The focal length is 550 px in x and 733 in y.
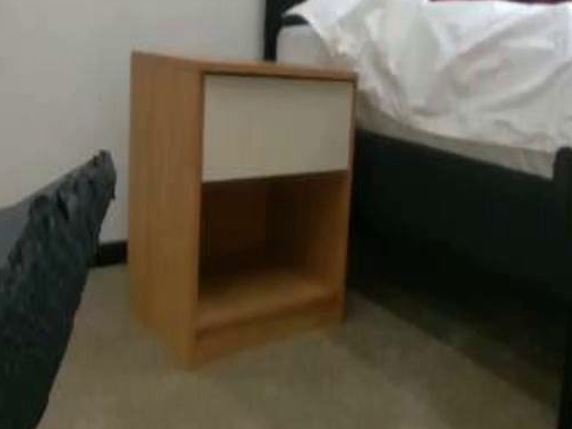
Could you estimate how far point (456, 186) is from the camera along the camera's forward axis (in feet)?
3.588

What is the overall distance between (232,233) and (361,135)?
1.255 ft

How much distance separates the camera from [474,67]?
104.9 cm

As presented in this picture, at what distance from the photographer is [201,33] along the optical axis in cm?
156.3

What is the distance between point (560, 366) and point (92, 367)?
957 millimetres

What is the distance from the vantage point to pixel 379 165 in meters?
1.260

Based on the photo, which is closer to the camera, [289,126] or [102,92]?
[289,126]

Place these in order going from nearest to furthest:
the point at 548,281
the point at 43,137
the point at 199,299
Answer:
the point at 548,281 < the point at 199,299 < the point at 43,137

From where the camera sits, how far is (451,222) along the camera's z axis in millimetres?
1113

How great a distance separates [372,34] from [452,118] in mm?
290

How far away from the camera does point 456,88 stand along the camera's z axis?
42.31 inches

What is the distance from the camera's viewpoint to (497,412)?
1015mm

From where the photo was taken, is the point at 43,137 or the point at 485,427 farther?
the point at 43,137

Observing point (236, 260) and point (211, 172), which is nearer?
point (211, 172)

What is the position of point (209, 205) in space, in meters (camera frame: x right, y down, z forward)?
(-0.188, -0.019, 1.377)

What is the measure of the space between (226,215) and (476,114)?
0.648 metres

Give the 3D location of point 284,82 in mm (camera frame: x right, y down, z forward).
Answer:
(-2, -198, 1088)

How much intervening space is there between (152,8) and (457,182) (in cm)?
87.7

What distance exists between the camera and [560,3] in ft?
3.297

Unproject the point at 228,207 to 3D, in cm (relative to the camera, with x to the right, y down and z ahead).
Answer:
(-14.3, -1.5, 140.8)

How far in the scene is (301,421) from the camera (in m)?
0.953

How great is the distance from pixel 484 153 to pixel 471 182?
0.054 m

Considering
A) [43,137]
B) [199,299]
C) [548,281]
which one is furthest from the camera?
[43,137]
